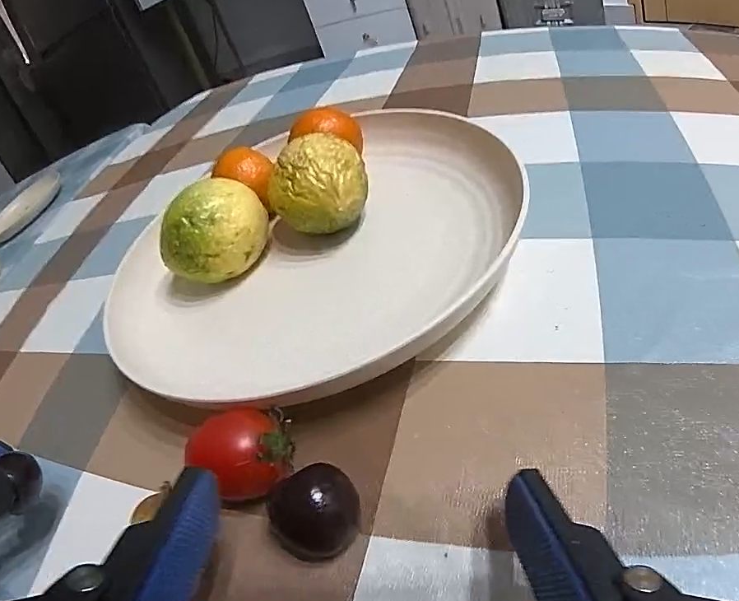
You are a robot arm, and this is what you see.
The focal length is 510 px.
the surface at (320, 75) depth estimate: 46 centimeters.
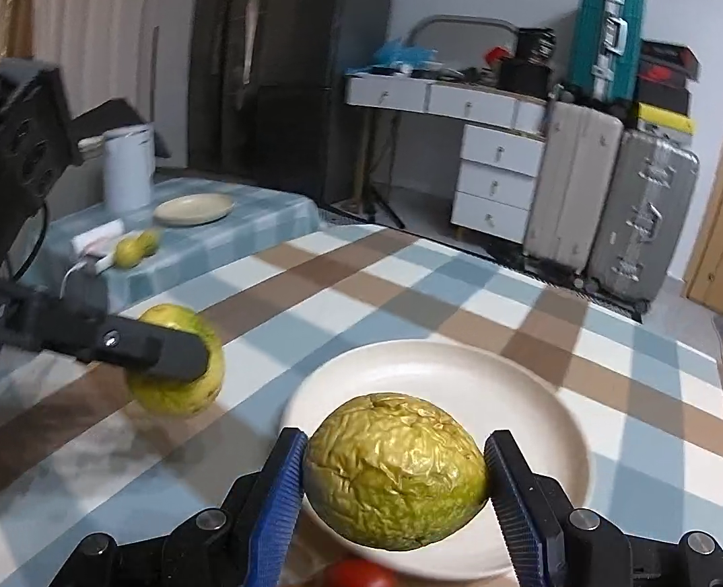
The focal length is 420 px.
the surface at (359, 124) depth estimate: 216 centimeters.
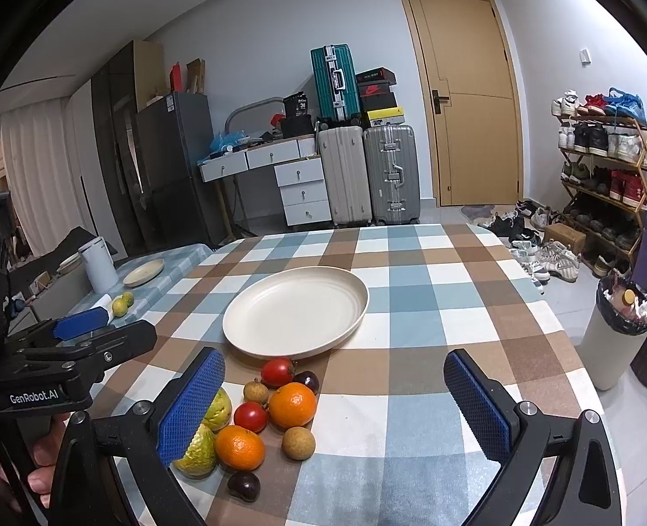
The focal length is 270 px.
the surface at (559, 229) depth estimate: 107 centimeters.
